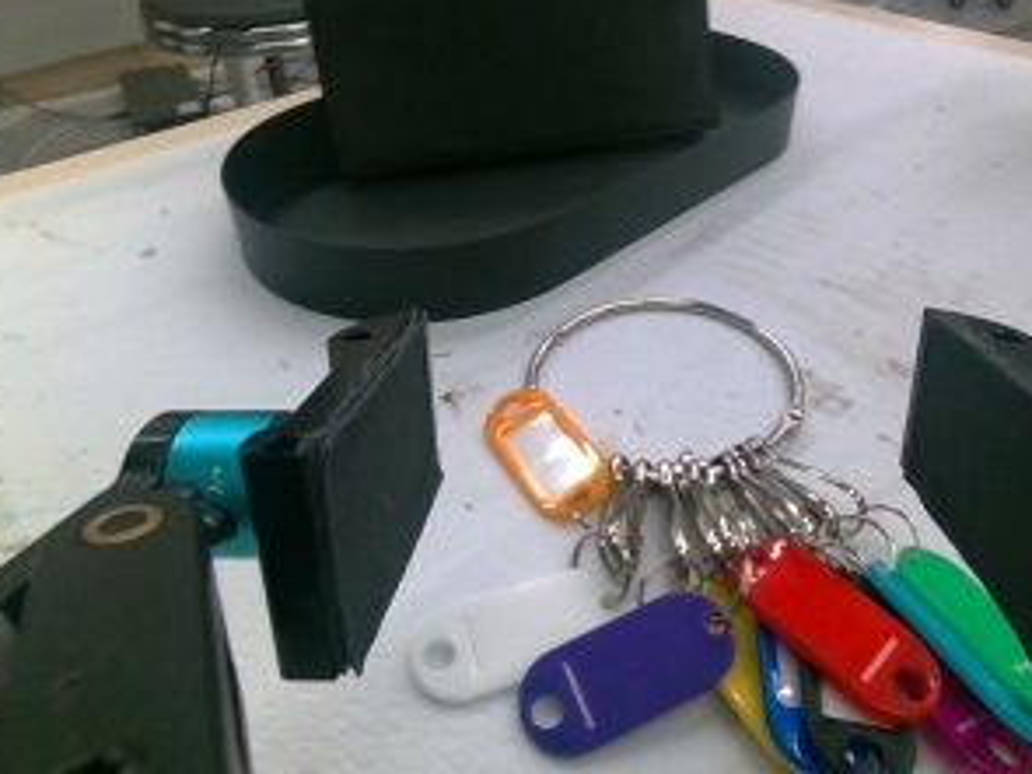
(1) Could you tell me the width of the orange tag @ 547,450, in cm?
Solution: ~2.2 centimetres
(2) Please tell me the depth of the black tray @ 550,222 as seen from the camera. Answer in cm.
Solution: ~26.6 centimetres
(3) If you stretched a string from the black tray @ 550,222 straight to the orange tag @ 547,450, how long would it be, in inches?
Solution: ~3.5 inches
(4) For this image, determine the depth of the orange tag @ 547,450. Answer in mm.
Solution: ~216 millimetres
